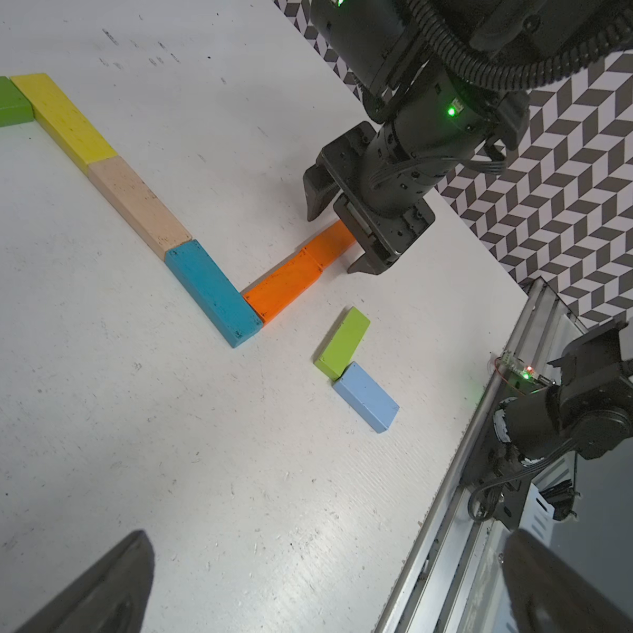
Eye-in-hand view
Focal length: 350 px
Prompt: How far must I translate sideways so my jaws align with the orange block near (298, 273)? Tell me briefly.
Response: Just about 1.1 centimeters to the left.

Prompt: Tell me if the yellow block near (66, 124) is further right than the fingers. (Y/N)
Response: N

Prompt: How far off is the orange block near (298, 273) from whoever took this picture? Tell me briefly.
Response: Estimated at 34.6 centimeters.

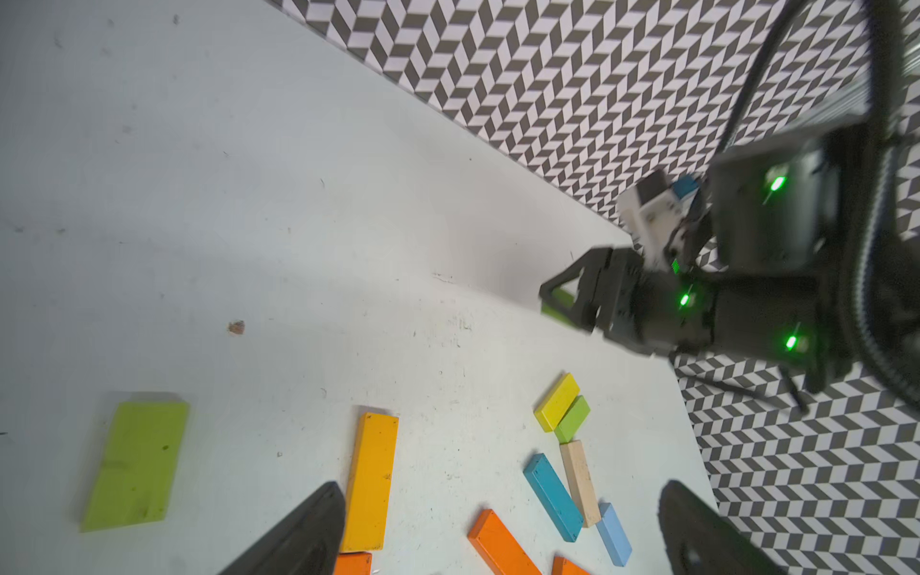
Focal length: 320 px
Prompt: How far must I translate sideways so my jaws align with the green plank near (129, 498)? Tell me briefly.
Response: Just about 19.3 centimeters to the left.

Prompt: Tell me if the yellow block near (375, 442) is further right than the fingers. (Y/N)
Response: N

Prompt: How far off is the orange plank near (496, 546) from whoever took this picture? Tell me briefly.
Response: Estimated at 29.5 centimeters.

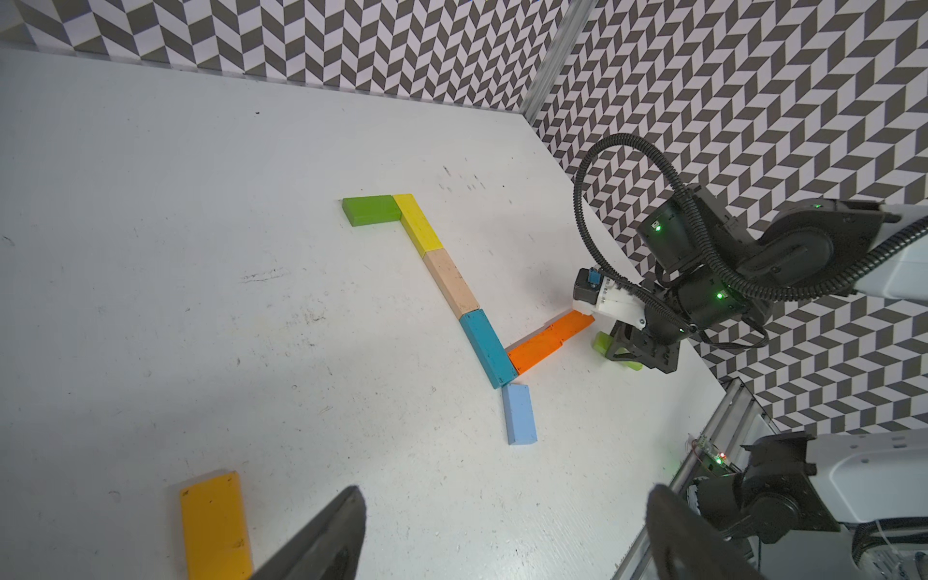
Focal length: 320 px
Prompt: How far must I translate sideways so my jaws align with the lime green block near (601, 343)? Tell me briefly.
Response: Just about 15.7 centimeters to the right.

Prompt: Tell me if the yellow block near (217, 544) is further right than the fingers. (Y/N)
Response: N

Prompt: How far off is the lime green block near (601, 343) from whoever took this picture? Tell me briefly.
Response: Estimated at 46.0 centimeters.

